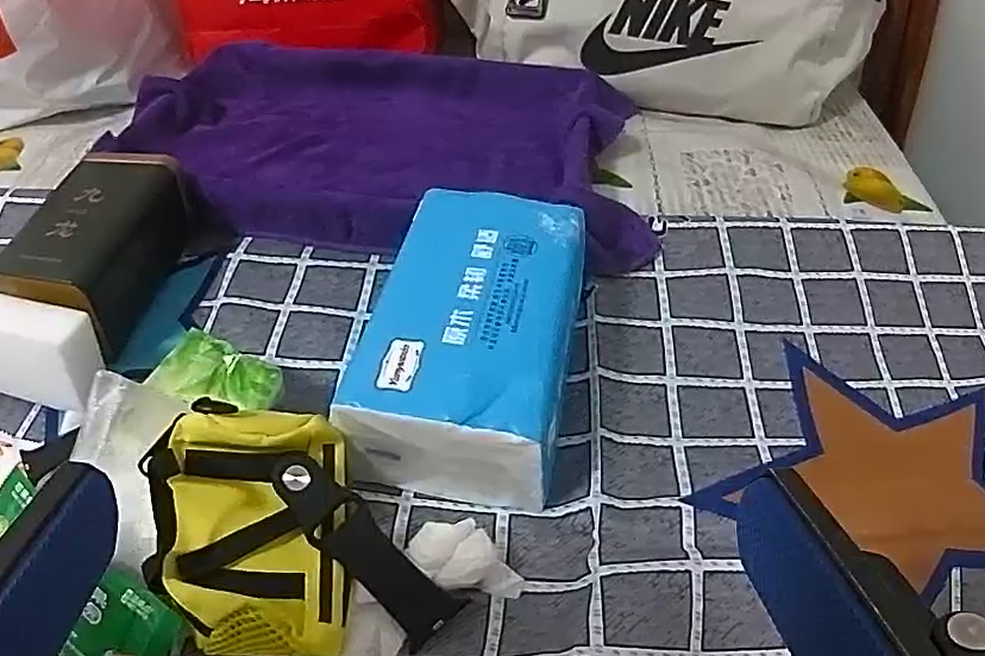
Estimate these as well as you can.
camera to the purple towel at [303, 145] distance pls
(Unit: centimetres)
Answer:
54.1 centimetres
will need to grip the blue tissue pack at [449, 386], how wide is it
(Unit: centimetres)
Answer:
8.9 centimetres
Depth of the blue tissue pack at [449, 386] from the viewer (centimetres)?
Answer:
29.1 centimetres
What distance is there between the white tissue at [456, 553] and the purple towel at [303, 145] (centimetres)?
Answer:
35.2 centimetres
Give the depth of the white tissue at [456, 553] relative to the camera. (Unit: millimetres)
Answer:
271 millimetres
